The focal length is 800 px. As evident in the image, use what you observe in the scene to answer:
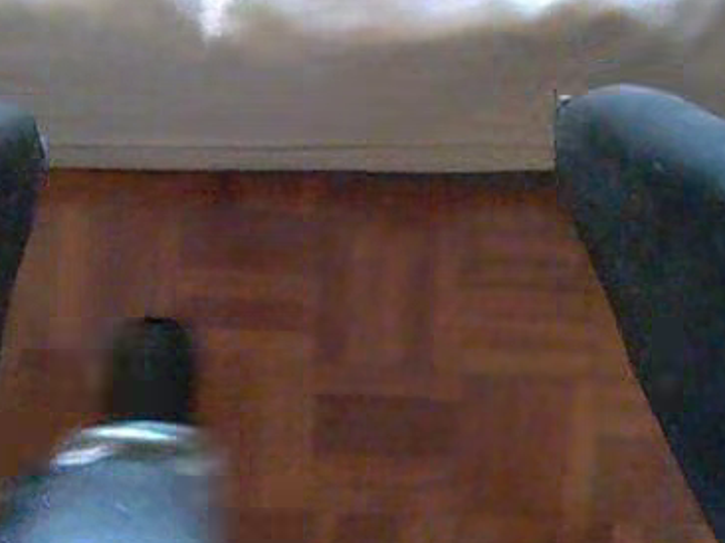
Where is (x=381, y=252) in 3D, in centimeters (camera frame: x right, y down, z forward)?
(1.5, -1.8, 71.0)

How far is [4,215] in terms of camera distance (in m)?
0.086

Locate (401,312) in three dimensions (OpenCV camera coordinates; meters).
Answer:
(0.032, 0.034, 0.717)

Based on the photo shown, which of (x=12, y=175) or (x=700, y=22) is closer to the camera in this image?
(x=12, y=175)

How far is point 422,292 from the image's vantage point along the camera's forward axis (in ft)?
2.363

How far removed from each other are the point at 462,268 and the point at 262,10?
0.447m

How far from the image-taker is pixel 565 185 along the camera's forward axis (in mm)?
105

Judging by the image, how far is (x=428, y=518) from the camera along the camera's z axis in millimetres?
735

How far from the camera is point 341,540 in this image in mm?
714

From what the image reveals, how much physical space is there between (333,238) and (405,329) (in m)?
0.103

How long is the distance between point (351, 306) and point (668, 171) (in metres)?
0.633

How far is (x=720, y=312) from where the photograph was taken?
0.074m

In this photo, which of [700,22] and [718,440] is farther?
[700,22]

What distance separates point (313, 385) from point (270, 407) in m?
0.042

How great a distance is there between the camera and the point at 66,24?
0.310m

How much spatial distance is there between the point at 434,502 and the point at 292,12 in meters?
0.531

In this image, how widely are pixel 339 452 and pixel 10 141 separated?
648 millimetres

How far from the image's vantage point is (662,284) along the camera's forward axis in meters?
0.083

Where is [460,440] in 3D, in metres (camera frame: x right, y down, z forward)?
(0.085, 0.148, 0.739)

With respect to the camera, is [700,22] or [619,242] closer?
[619,242]

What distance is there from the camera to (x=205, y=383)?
0.684m
